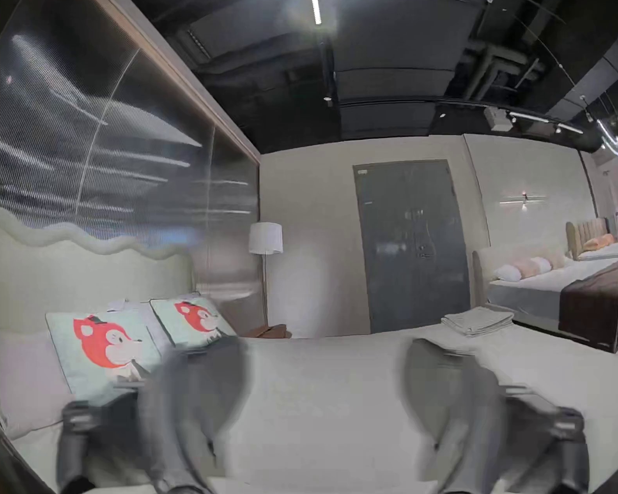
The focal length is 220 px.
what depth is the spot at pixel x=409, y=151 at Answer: Along the camera's viewing axis, the spot at pixel x=409, y=151 is 280.6 centimetres out.
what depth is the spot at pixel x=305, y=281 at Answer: Along the camera's viewing axis, the spot at pixel x=305, y=281 is 288.0 centimetres out.
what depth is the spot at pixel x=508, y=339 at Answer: Along the camera's viewing axis, the spot at pixel x=508, y=339 is 61.9 centimetres out.
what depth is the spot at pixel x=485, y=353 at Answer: Along the camera's viewing axis, the spot at pixel x=485, y=353 is 59.3 centimetres out.
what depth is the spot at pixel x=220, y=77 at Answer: Along the camera's viewing axis, the spot at pixel x=220, y=77 is 237.0 centimetres out.
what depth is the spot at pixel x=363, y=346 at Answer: Along the camera's viewing axis, the spot at pixel x=363, y=346 is 99.6 centimetres out.
